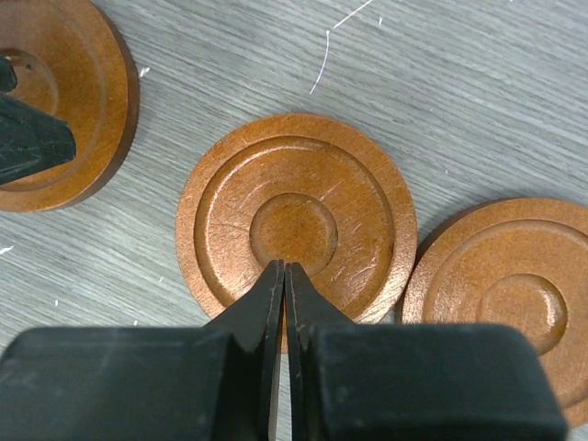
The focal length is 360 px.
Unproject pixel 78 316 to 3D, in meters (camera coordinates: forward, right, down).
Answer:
(0.185, -0.109, 0.047)

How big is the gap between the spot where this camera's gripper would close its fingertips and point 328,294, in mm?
29

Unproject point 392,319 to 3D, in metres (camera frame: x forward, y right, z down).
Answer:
(0.174, 0.050, 0.046)

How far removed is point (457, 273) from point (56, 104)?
199 millimetres

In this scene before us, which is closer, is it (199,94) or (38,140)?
(38,140)

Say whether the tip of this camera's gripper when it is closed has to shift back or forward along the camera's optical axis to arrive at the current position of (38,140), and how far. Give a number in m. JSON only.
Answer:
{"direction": "back", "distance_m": 0.036}

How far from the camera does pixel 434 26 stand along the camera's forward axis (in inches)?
6.26

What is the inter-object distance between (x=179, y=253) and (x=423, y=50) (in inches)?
5.63

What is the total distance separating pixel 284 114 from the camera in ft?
0.51

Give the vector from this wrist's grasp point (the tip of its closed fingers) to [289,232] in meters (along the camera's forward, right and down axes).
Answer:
(0.018, 0.003, -0.014)

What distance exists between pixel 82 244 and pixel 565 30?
245 mm

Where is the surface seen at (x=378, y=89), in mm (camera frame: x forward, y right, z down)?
(164, 41, -61)

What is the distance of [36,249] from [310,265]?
0.14 m

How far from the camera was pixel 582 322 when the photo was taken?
16.0 centimetres

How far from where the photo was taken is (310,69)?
16.4 centimetres

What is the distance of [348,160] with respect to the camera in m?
0.16

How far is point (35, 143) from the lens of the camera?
0.11 m

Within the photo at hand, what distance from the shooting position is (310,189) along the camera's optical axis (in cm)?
16.2

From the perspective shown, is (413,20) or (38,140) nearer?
(38,140)

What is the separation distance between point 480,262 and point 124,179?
0.17 m

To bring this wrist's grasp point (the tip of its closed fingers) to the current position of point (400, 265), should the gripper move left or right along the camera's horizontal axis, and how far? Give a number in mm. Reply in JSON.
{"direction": "right", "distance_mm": 52}

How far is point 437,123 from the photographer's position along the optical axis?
6.44 inches

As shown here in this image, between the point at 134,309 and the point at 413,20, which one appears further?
the point at 134,309

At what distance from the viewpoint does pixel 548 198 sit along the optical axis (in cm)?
16.4
